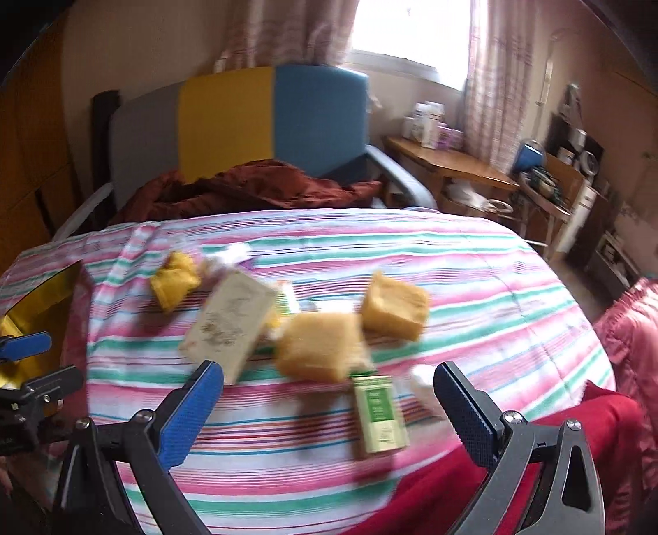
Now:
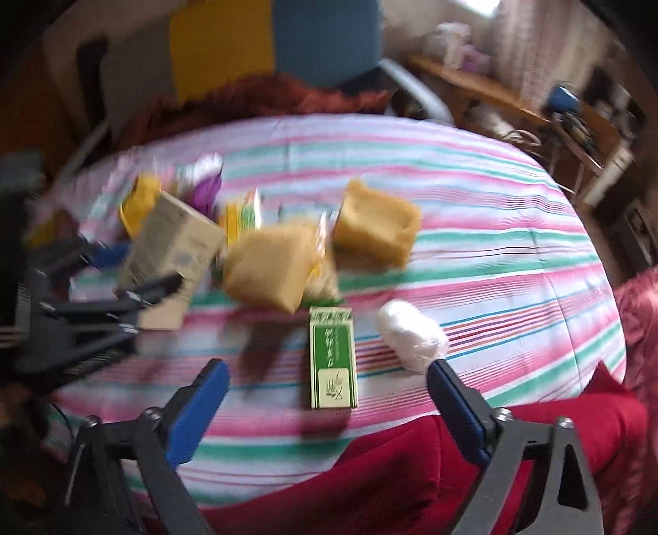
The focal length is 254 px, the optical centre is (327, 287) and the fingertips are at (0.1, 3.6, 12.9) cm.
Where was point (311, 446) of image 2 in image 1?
[363, 490]
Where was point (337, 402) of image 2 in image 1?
[389, 445]
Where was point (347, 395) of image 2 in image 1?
[397, 439]
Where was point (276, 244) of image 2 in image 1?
[329, 326]
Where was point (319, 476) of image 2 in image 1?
[376, 514]
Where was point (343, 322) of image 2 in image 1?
[383, 385]
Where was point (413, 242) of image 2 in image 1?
[424, 319]
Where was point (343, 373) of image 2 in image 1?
[391, 423]
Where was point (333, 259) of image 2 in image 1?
[363, 338]
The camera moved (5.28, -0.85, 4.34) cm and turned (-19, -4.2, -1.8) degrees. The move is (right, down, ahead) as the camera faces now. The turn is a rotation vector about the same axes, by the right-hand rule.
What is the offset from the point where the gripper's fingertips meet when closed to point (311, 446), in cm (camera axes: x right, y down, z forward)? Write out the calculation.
Same point in image 1: (363, 490)
Lens distortion: too large to triangulate
Depth by eye ≈ 16.3 cm
Right of the camera ≈ -1.2 cm
Down from the camera ≈ 11.9 cm
From the fingertips = (right, down, depth) - fingertips = (-1.2, 11.9, 16.3) - (0.1, 3.6, 12.9) = (-1.3, 8.3, 3.4) cm
Between the fingers? no
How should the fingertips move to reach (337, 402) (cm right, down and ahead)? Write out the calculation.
Same point in image 1: (389, 445)
Lens distortion: too large to triangulate
Depth by eye ≈ 15.5 cm
Right of the camera ≈ 0.6 cm
Down from the camera ≈ 7.5 cm
From the fingertips = (right, down, depth) - fingertips = (0.6, 7.5, 15.5) - (0.1, 3.6, 12.9) = (0.5, 3.9, 2.6) cm
Between the fingers? no
